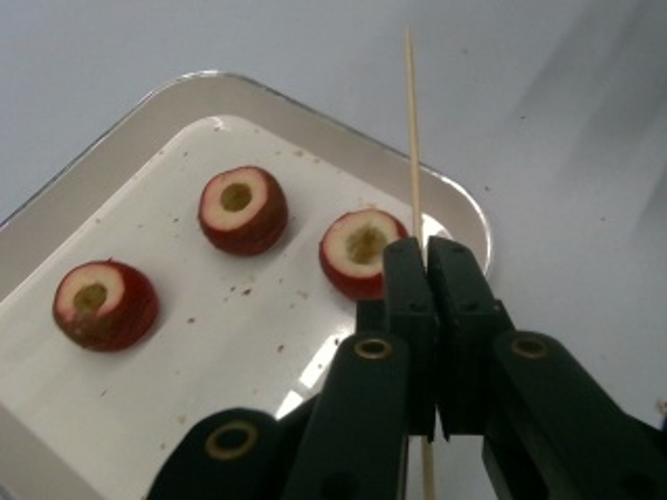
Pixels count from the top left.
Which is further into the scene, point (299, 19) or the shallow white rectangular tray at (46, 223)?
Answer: point (299, 19)
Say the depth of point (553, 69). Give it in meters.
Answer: That's 0.198 meters.
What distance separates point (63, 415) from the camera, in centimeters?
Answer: Maybe 15.1 centimeters.
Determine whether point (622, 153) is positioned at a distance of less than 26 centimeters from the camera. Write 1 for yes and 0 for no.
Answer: 1
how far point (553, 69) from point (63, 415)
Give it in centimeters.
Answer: The distance is about 23.5 centimeters.
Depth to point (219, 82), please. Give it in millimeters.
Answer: I'd estimate 189 millimeters.
